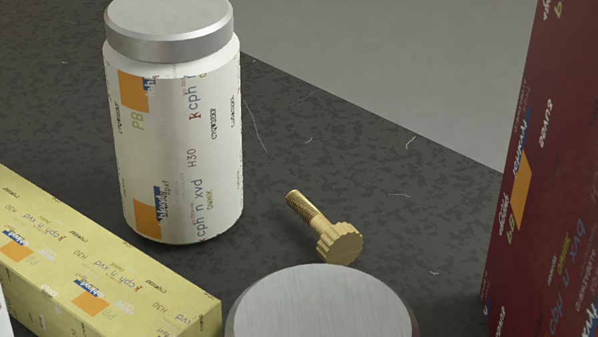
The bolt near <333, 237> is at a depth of 42.8 centimetres.
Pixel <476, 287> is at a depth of 43.3 centimetres.
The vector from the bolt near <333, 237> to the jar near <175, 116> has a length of 10.2 centimetres.
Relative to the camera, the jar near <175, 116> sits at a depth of 40.1 centimetres.
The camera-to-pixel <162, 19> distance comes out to 39.3 centimetres.
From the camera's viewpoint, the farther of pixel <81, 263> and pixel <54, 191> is pixel <54, 191>.
